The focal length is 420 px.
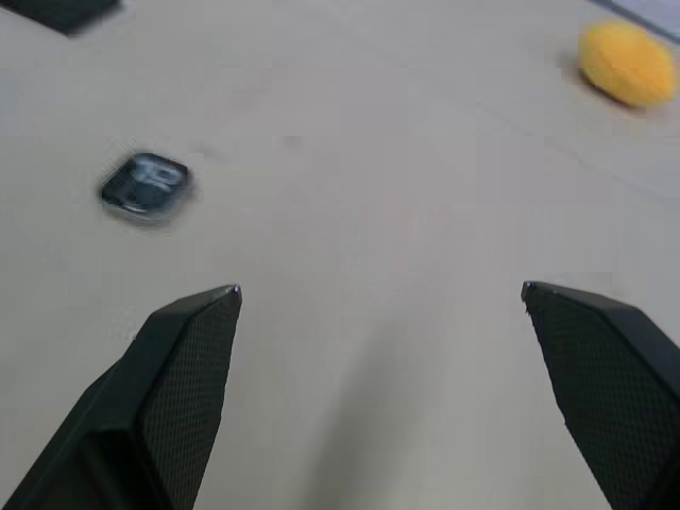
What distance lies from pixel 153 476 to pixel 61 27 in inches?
12.89

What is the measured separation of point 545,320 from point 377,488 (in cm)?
10.2

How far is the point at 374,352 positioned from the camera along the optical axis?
0.615 feet

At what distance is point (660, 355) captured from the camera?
2.47 inches

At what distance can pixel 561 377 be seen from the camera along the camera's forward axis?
3.35 inches

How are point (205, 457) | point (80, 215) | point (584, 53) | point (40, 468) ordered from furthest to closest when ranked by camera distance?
point (584, 53), point (80, 215), point (205, 457), point (40, 468)

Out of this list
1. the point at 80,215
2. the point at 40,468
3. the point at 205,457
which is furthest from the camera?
the point at 80,215

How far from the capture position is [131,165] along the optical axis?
8.48 inches

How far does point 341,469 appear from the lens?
0.516 feet

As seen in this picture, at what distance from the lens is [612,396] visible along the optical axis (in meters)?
0.07

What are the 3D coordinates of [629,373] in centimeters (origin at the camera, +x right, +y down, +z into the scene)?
(4.6, 1.9, 6.5)

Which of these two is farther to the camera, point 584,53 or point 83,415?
point 584,53

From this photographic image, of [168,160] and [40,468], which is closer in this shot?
[40,468]

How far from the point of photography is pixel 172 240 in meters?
0.20

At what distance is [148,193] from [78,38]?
154 mm

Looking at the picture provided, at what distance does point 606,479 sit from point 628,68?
45.9 cm

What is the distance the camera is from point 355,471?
0.16m

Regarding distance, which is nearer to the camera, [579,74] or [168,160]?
[168,160]

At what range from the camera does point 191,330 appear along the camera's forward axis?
0.237 feet

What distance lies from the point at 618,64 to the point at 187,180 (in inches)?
16.67

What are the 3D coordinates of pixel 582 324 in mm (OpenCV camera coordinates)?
(46, 13, 78)

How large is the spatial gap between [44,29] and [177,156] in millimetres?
149

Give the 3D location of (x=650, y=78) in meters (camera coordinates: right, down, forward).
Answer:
(0.297, -0.167, 0.386)
